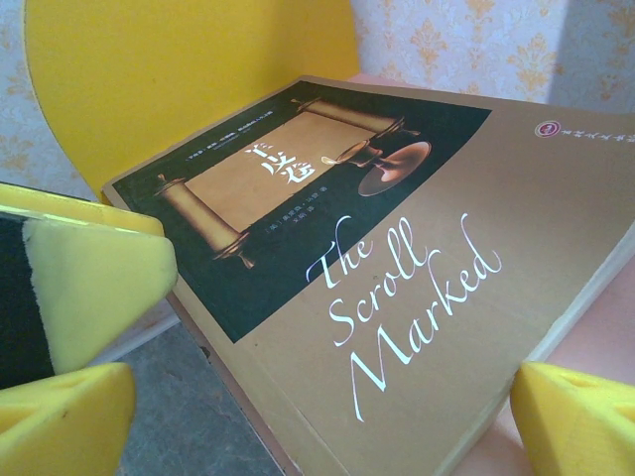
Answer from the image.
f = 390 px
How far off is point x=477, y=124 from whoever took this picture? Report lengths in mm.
Roughly 161 mm.
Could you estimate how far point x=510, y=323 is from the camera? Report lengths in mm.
That's 99 mm.
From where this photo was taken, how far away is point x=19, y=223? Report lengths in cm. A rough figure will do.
Roughly 8 cm from the viewpoint.
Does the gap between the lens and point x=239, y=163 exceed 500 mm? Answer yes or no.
no
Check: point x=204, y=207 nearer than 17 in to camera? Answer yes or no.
yes
